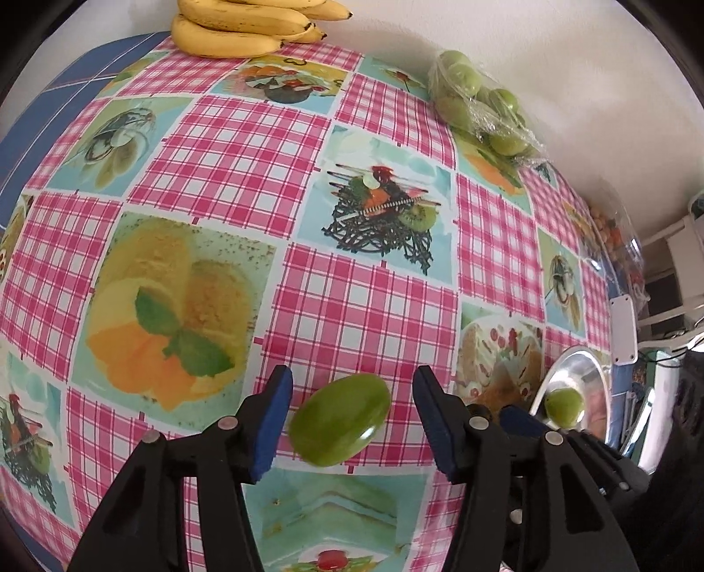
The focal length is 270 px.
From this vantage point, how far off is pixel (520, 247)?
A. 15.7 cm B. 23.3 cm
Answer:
B.
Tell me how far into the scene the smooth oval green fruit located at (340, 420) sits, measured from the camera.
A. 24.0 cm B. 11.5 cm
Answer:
B.
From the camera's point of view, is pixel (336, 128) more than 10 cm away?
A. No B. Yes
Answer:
B.
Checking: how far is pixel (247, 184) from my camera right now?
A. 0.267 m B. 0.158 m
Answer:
B.
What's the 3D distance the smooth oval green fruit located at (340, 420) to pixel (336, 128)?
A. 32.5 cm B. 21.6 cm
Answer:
B.
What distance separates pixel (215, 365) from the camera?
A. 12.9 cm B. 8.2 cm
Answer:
A.
